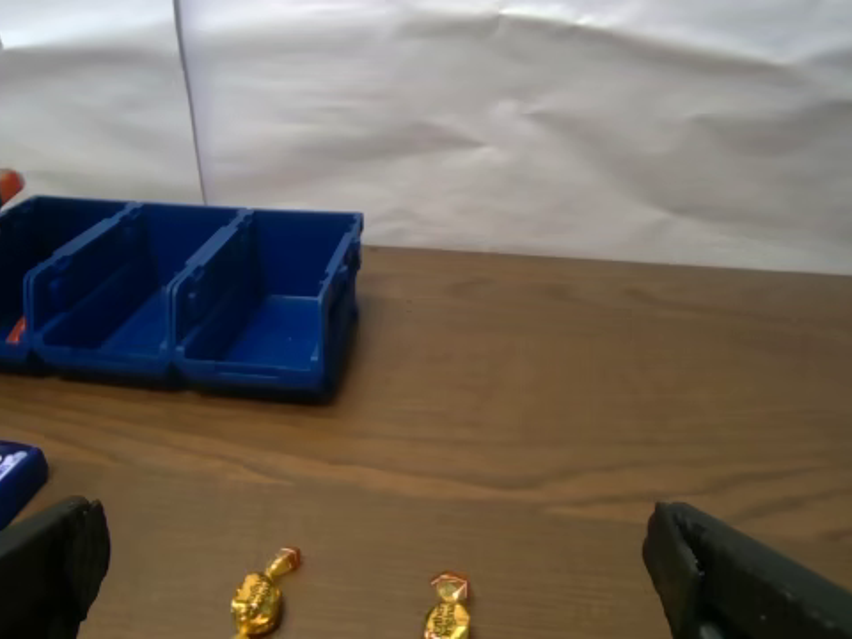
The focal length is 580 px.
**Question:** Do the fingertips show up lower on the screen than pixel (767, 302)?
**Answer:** yes

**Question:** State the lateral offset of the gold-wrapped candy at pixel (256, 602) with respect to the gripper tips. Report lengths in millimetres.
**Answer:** 58 millimetres left

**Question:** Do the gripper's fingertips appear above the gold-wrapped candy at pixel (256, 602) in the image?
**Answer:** yes

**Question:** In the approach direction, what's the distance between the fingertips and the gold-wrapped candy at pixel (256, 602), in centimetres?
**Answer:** 9.3 centimetres

